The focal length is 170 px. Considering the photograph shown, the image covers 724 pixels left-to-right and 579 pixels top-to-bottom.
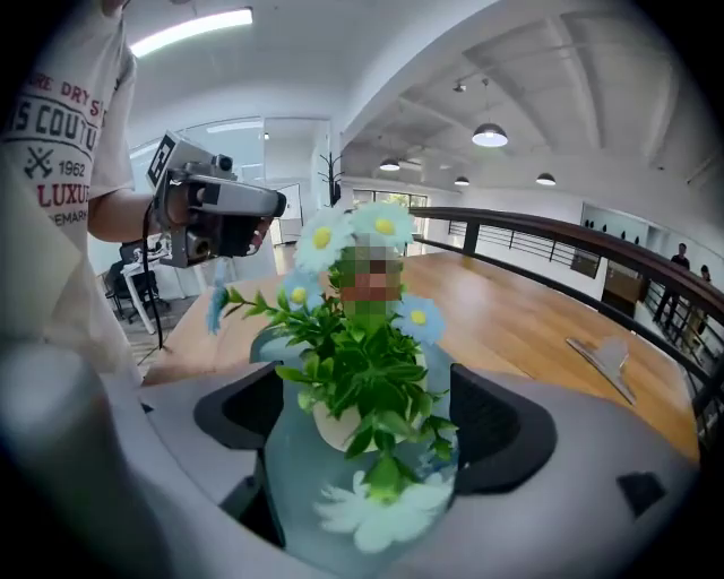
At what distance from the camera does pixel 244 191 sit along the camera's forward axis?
11.5cm

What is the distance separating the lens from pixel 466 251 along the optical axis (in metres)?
0.819

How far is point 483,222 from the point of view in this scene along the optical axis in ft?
2.244

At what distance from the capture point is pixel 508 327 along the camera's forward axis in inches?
10.23

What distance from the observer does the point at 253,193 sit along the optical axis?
117mm

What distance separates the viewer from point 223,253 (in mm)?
169

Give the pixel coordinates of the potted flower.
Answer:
(362,372)

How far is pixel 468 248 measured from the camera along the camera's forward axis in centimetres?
80.6

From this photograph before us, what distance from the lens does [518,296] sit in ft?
1.191
